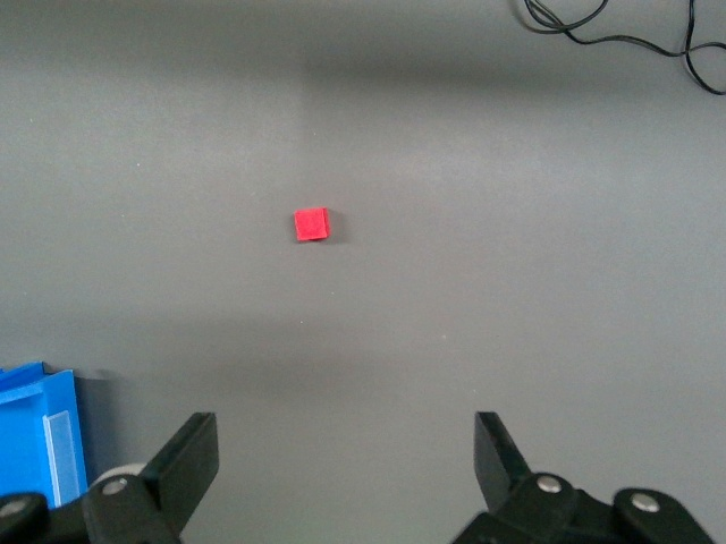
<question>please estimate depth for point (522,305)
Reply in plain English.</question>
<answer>Roughly 58.8 cm from the viewpoint.</answer>
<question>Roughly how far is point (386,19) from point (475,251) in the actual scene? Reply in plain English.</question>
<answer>About 31.5 cm.</answer>
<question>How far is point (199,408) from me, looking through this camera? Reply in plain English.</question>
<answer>Estimated at 61.6 cm.</answer>
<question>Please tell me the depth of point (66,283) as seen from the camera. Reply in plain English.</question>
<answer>It's about 59.9 cm away.</answer>
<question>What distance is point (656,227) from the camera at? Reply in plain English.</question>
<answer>It's 56.7 cm away.</answer>
